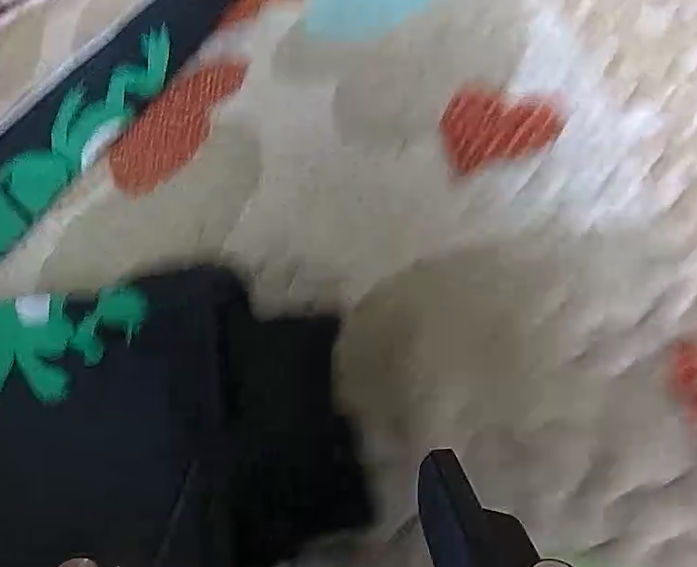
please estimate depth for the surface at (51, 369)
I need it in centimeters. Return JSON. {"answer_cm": 20.3}
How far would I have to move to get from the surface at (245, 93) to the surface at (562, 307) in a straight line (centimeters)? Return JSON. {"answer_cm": 17.7}
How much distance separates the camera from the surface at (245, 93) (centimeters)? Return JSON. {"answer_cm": 25.5}
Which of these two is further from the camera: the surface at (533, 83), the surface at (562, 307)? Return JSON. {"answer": "surface at (533, 83)"}
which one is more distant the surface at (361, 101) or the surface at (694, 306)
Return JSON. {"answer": "surface at (361, 101)"}
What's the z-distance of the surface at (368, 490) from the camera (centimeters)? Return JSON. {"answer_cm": 14.4}
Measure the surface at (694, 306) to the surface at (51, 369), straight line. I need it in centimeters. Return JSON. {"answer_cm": 22.1}
